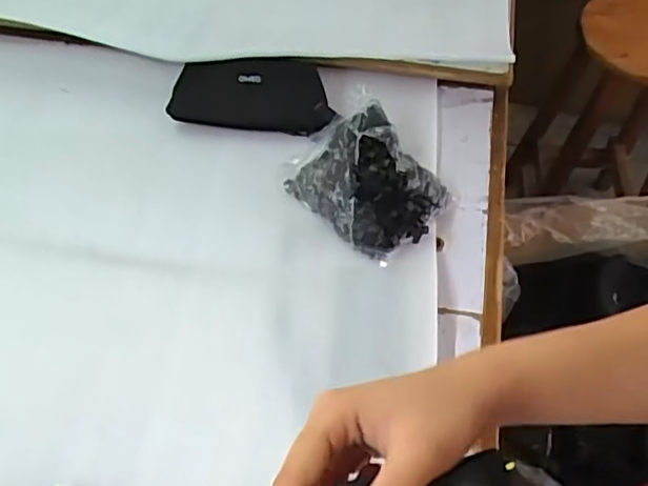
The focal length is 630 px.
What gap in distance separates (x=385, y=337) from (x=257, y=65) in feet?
1.145

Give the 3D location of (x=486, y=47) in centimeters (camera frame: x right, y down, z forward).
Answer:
(28.1, -33.7, 108.6)

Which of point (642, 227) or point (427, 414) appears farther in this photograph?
point (642, 227)

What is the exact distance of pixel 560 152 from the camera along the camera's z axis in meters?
1.327

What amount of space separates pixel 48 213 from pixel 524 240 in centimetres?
60.7

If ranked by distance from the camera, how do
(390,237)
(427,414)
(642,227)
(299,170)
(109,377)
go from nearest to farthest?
(427,414) < (109,377) < (390,237) < (299,170) < (642,227)

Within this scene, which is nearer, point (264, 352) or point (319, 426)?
point (319, 426)

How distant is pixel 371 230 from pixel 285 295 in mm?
112

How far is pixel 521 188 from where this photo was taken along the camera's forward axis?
1572 millimetres

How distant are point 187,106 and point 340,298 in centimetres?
31.0

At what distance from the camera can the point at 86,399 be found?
1.873 ft

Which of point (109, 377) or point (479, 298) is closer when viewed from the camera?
point (109, 377)

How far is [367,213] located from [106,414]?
0.315m

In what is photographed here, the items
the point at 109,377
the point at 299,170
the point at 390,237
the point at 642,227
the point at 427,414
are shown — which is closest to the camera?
the point at 427,414

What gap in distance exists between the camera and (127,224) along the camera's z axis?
0.694 metres

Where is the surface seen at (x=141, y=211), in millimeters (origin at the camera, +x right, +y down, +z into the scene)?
(-204, -35, 703)

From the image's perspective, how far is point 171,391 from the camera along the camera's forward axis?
1.912 feet

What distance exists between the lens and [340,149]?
0.666m

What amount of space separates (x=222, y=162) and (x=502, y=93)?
35.0cm

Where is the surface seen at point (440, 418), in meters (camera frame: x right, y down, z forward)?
(0.052, 0.078, 0.279)

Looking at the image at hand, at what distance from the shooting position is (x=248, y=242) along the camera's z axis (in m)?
0.673

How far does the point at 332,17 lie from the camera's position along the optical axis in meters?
1.063

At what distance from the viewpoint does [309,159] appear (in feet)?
2.308
